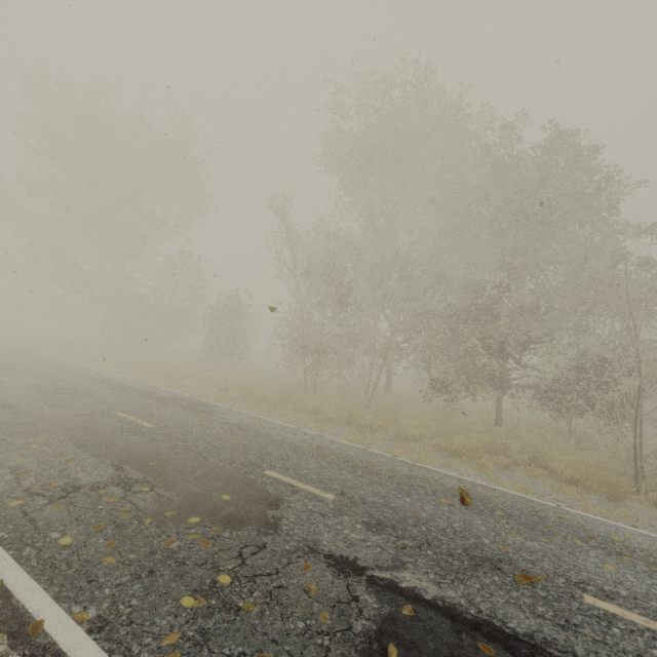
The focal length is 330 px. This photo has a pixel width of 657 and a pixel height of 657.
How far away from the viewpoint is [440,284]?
16469 millimetres

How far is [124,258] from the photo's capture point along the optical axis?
21.9 meters

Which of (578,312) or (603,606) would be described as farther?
(578,312)

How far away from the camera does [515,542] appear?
512cm

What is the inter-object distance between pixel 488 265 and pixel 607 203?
4841 mm

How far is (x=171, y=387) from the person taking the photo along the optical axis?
1407 centimetres

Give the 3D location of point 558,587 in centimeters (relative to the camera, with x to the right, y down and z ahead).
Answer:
(292, 328, 416)

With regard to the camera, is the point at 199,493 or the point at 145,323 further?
the point at 145,323

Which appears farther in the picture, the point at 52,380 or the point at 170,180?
the point at 170,180

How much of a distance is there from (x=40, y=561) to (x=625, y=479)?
479 inches

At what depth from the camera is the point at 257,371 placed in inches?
857

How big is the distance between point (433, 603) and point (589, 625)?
5.65ft

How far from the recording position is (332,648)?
2.95 m

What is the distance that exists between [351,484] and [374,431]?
569 centimetres

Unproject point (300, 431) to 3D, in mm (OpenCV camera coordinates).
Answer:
(-845, 3089, 9836)

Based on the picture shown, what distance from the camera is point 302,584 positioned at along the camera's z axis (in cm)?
363

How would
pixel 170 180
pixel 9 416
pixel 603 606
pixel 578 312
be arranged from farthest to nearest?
pixel 170 180 > pixel 578 312 > pixel 9 416 > pixel 603 606

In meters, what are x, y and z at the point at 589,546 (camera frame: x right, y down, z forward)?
(4.27, 3.57, 5.37)

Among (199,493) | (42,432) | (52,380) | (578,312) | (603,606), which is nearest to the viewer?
(603,606)

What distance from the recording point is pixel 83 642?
2750 mm

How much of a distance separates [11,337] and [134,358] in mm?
13335

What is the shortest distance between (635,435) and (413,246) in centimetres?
1162

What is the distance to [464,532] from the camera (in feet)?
17.0
